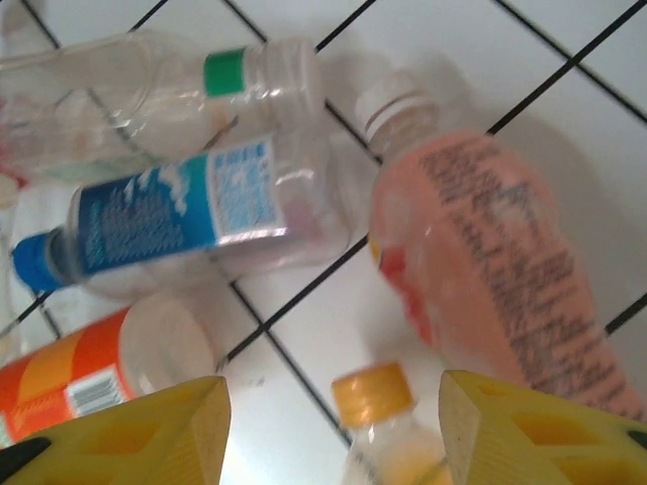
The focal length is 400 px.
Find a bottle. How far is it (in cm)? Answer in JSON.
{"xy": [468, 243], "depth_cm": 12.6}
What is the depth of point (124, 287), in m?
0.175
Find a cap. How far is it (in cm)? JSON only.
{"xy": [371, 394], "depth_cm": 14.8}
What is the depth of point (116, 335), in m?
0.154
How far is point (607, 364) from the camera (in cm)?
12.2
